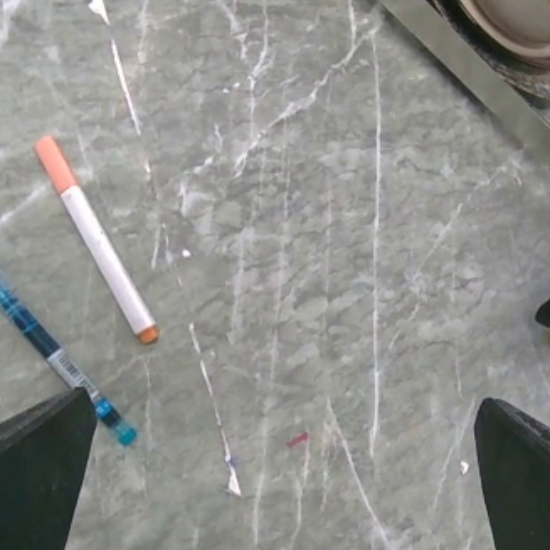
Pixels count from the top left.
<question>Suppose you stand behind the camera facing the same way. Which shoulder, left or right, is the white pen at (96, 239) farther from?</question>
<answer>Right</answer>
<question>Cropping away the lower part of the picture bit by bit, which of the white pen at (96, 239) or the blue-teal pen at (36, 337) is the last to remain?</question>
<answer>The white pen</answer>
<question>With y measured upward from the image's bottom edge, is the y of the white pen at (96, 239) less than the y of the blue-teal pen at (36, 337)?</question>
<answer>No</answer>
